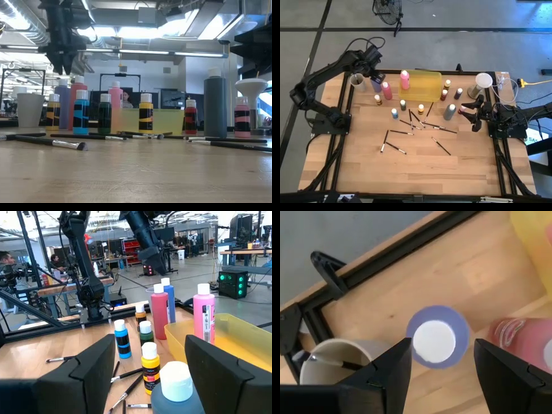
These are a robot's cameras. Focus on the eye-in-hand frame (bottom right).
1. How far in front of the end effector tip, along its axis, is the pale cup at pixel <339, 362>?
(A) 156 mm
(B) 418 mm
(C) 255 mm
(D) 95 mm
D
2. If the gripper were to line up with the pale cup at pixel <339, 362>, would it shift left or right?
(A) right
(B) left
B
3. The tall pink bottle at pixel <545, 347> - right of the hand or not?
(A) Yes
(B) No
A
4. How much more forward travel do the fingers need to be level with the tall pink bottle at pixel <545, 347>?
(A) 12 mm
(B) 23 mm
B
